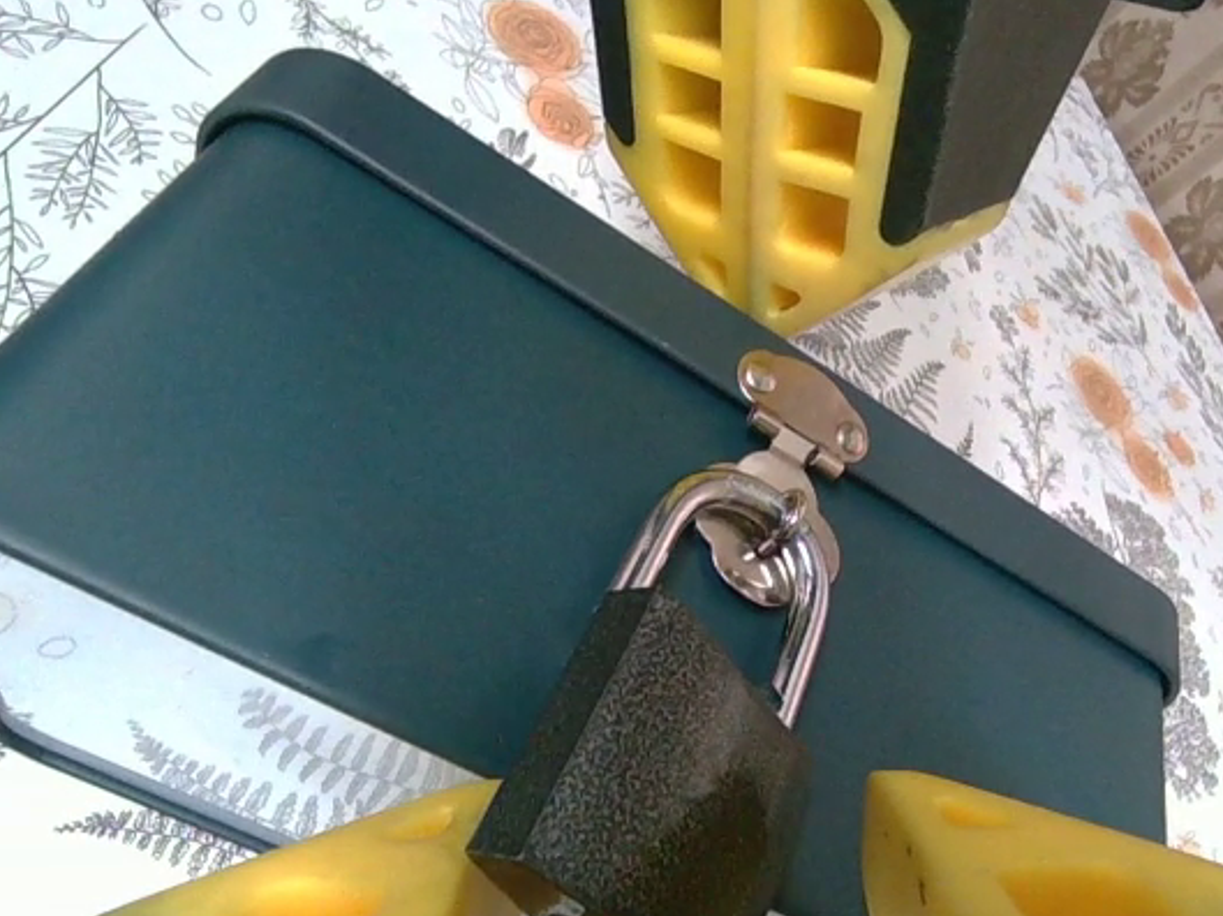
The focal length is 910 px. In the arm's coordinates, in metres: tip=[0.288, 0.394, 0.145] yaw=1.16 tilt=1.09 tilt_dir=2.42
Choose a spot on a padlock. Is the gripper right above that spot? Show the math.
Padlock: pixel (655, 776)
Spot straight below the gripper: (695, 817)
Gap right in the picture ≈ -0.013 m
Gap up in the picture ≈ -0.001 m
Picture right, in the arm's axes = (cos(yaw), sin(yaw)) = (cos(1.16), sin(1.16)) = (0.399, 0.917)
Picture up, in the arm's axes = (-sin(yaw), cos(yaw)) = (-0.917, 0.399)
Move = gap right × picture right + gap up × picture up = -0.013 × (0.399, 0.917) + (-0.001) × (-0.917, 0.399) = (-0.004, -0.012) m
Goal = tip + move = (0.288, 0.394) + (-0.004, -0.012) = (0.284, 0.382) m
Distance to move = √((-0.004)² + (-0.012)²) = 0.013 m
Lined up (within 0.02 m)? 0.013 < 0.02, so yes
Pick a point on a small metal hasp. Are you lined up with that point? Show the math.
Small metal hasp: pixel (805, 410)
Spot straight below the gripper: (695, 817)
Gap right in the picture ≈ 0.015 m
Gap up in the picture ≈ 0.053 m
Picture right, in the arm's axes = (cos(yaw), sin(yaw)) = (cos(1.16), sin(1.16)) = (0.399, 0.917)
Picture up, in the arm's axes = (-sin(yaw), cos(yaw)) = (-0.917, 0.399)
Move = gap right × picture right + gap up × picture up = 0.015 × (0.399, 0.917) + 0.053 × (-0.917, 0.399) = (-0.043, 0.035) m
Goal = tip + move = (0.288, 0.394) + (-0.043, 0.035) = (0.245, 0.429) m
Distance to move = √((-0.043)² + 0.035²) = 0.055 m
Lined up (within 0.02 m)? 0.055 ≥ 0.02, so no
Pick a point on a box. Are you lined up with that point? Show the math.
Box: pixel (401, 429)
Spot straight below the gripper: (695, 817)
Gap right in the picture ≈ -0.036 m
Gap up in the picture ≈ 0.038 m
Picture right, in the arm's axes = (cos(yaw), sin(yaw)) = (cos(1.16), sin(1.16)) = (0.399, 0.917)
Picture up, in the arm's axes = (-sin(yaw), cos(yaw)) = (-0.917, 0.399)
Move = gap right × picture right + gap up × picture up = -0.036 × (0.399, 0.917) + 0.038 × (-0.917, 0.399) = (-0.049, -0.018) m
Goal = tip + move = (0.288, 0.394) + (-0.049, -0.018) = (0.239, 0.376) m
Distance to move = √((-0.049)² + (-0.018)²) = 0.052 m
Lined up (within 0.02 m)? 0.052 ≥ 0.02, so no
